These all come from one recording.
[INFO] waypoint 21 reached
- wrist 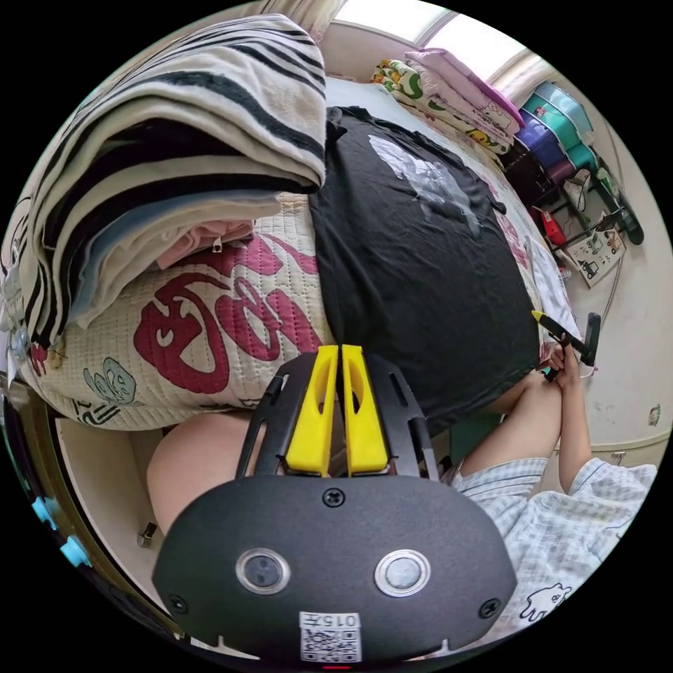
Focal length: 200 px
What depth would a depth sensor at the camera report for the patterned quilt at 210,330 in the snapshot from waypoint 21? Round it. 18 centimetres
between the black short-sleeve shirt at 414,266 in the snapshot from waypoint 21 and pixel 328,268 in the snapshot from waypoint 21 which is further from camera the black short-sleeve shirt at 414,266 in the snapshot from waypoint 21
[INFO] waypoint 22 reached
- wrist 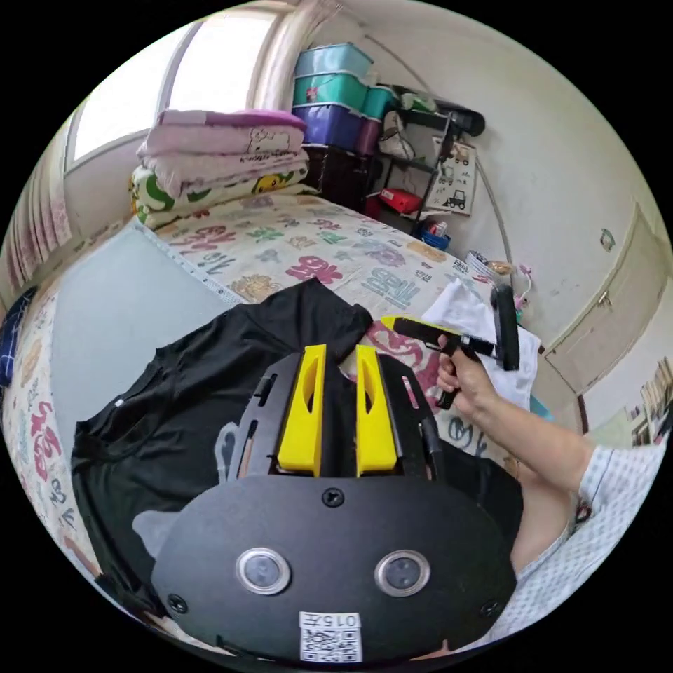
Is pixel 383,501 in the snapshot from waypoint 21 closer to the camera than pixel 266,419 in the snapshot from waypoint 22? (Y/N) Y
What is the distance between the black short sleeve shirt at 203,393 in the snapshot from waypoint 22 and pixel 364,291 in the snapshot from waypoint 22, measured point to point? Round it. 47 centimetres
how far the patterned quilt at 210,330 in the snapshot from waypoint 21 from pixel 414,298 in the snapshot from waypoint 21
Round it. 26 centimetres
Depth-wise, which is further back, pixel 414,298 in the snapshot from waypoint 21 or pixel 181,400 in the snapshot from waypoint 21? pixel 414,298 in the snapshot from waypoint 21
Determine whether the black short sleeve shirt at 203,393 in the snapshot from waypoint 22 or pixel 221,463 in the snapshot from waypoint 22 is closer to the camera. pixel 221,463 in the snapshot from waypoint 22
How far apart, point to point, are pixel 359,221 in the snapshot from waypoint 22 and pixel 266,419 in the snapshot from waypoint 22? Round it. 117 centimetres
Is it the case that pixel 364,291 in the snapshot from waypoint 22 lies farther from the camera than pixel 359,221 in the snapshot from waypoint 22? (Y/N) N
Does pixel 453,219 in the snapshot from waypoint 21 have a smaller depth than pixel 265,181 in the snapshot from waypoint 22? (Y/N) Y
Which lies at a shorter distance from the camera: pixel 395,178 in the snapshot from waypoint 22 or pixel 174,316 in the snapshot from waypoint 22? pixel 174,316 in the snapshot from waypoint 22
